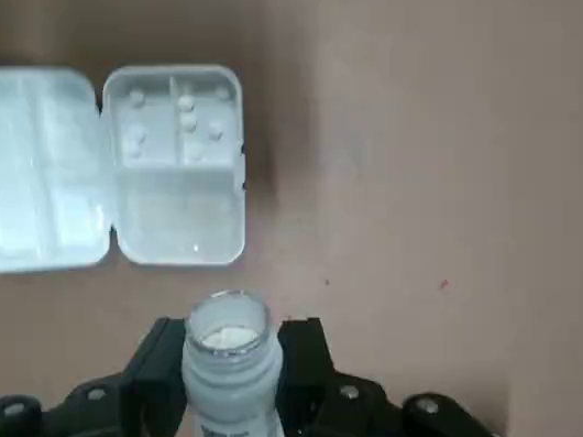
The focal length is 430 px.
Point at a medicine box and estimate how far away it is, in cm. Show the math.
Position in the image: (174, 218)
Endpoints: (79, 73), (80, 266)
Apparent span = √((80 − 79)² + (266 − 73)²) = 193 px
True span ≈ 10.8 cm
Depth = focal length × true span ÷ apparent span = 430 × 10.8 ÷ 193 = 24.1 cm
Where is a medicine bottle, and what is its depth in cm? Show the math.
Position in the image: (229, 388)
Endpoints: (183, 377), (279, 377)
Apparent span = 279 − 183 = 96 px
True span ≈ 2.6 cm
Depth = focal length × true span ÷ apparent span = 430 × 2.6 ÷ 96 = 11.6 cm
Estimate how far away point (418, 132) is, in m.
0.253
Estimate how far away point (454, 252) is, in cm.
27.5
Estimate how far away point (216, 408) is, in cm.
11.2
